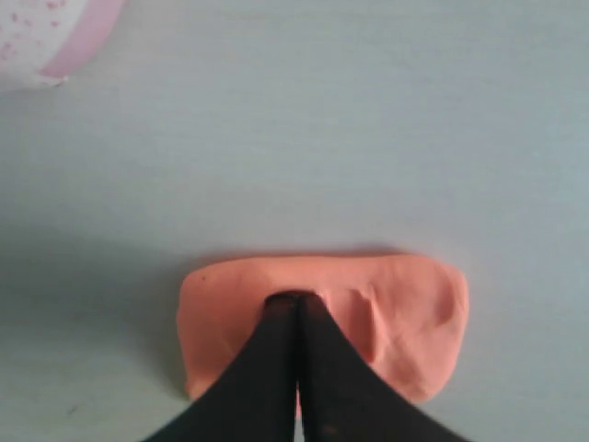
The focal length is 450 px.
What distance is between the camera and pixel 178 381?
13.7 cm

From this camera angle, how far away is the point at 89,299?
131mm

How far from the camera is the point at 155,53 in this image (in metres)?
0.12

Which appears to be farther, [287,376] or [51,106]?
[51,106]

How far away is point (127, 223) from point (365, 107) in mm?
72

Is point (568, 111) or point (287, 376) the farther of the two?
point (568, 111)

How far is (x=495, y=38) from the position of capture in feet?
0.37

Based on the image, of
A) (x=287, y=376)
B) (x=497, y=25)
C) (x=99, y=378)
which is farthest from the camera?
(x=99, y=378)

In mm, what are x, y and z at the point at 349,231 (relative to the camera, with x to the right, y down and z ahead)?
(16, 8, 126)

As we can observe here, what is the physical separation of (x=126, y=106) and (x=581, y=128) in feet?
0.39

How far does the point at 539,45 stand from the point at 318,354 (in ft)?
0.30

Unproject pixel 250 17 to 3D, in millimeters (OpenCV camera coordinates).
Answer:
(-10, -46, 113)

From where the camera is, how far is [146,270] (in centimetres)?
12.9

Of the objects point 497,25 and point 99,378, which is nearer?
point 497,25

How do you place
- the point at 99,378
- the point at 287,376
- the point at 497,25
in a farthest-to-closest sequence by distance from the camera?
the point at 99,378, the point at 497,25, the point at 287,376

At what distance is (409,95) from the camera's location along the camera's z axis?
0.384ft

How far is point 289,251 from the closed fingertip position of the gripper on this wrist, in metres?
0.02

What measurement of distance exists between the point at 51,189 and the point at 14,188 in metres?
0.01

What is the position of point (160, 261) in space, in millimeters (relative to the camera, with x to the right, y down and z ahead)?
(-37, 16, 128)

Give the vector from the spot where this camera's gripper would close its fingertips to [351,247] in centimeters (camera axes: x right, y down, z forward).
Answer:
(1.5, -2.1, 0.6)

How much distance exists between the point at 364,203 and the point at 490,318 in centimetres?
5.0

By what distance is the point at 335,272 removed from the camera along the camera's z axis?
0.12 m

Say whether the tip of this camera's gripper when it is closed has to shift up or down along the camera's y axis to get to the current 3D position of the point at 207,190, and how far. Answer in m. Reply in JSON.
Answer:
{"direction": "up", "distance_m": 0.037}

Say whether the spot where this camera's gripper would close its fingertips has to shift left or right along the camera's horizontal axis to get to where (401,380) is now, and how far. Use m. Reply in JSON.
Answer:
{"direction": "right", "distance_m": 0.027}

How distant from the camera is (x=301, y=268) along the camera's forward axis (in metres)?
0.12

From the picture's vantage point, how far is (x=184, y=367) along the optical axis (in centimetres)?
13.6

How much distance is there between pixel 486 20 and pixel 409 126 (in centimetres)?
3.1
